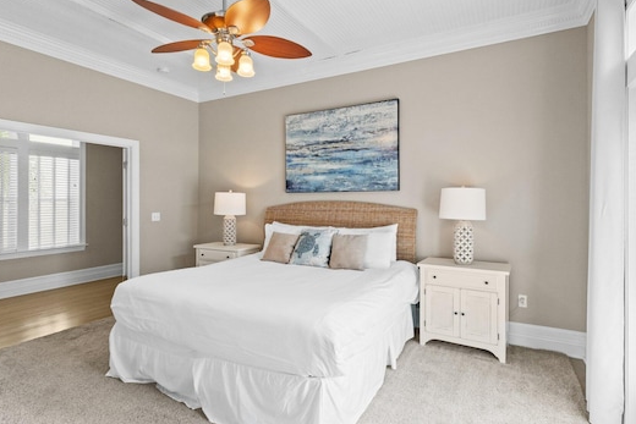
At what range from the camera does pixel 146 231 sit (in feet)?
15.1

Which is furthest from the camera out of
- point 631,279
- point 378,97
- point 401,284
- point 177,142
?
point 177,142

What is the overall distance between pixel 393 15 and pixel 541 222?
2176 mm

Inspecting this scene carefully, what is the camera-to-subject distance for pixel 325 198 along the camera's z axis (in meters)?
4.13

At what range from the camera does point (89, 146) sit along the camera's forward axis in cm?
589

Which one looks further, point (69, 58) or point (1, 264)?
point (1, 264)

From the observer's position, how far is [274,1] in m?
2.78

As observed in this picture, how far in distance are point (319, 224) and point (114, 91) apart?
2794 millimetres

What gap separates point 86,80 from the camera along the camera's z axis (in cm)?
393

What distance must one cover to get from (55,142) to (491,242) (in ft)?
19.9

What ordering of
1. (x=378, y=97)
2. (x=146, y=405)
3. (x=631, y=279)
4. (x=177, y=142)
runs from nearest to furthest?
(x=631, y=279) → (x=146, y=405) → (x=378, y=97) → (x=177, y=142)

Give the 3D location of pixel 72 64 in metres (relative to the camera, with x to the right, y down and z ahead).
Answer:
(-2.52, -1.53, 3.80)

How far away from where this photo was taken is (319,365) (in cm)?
186

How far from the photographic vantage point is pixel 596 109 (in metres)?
2.01

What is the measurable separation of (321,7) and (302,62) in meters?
1.17

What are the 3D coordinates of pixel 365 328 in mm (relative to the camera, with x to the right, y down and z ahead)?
(275, 666, 2112)

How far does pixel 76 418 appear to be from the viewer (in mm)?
2223

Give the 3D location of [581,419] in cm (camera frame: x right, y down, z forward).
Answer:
(152, 120, 208)

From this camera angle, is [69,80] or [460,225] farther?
[69,80]

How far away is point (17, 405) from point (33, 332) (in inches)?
60.7

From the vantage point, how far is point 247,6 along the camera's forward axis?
204 centimetres

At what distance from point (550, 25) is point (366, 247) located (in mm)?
2440
